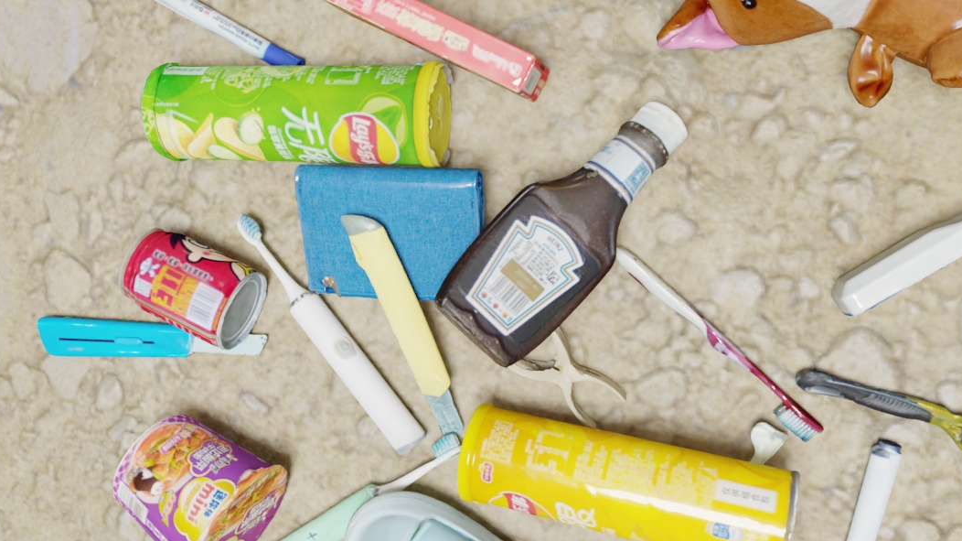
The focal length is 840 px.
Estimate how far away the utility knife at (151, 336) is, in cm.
69.0
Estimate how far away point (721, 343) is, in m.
0.567
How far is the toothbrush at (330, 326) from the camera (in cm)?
64.2
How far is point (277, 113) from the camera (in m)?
0.563
